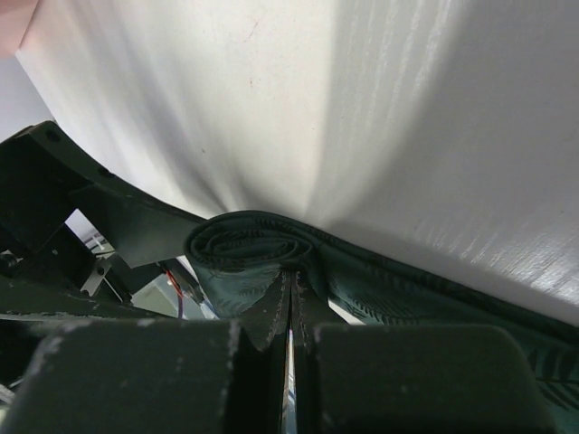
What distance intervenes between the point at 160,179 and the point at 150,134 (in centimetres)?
5.7

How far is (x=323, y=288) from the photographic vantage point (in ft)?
0.518

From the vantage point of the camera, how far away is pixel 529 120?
2.65 inches

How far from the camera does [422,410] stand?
1.35 inches

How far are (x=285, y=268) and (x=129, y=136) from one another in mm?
216

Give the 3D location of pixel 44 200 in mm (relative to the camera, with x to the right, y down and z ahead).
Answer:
(-132, -15, 191)

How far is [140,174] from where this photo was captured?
13.52 inches

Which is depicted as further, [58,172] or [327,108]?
[58,172]

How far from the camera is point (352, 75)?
0.302 ft

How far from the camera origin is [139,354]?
0.037 metres

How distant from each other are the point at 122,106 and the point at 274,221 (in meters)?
0.175

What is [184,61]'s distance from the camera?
6.08 inches

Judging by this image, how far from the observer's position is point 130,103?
244mm

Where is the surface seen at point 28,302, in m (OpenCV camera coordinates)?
(-0.113, 0.032, 0.153)

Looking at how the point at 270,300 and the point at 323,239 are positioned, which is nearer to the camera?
the point at 270,300

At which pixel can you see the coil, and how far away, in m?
[249,249], 0.169 m

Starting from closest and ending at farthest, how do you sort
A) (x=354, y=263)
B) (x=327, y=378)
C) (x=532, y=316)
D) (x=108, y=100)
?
(x=327, y=378)
(x=532, y=316)
(x=354, y=263)
(x=108, y=100)
